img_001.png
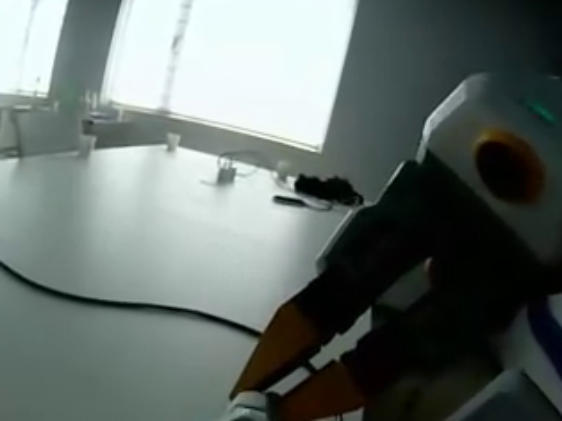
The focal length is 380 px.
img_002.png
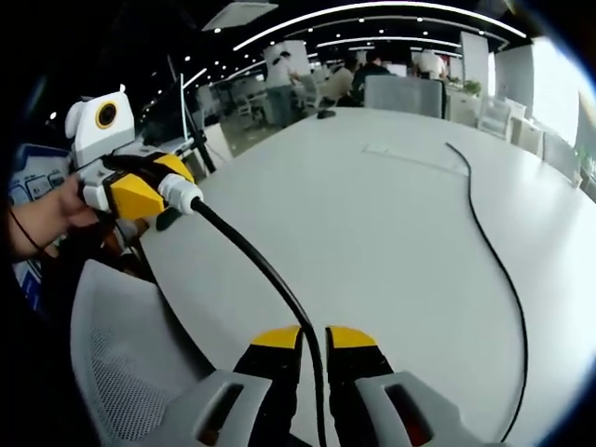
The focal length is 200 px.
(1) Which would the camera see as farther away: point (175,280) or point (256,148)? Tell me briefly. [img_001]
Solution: That would be point (256,148).
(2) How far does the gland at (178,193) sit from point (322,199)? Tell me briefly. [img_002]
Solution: roughly 30cm
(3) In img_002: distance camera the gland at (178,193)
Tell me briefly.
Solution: That's 10cm.
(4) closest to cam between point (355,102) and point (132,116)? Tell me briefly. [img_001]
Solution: Looks like point (355,102).
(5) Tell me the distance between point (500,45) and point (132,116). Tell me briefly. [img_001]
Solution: Around 279cm, point to point.
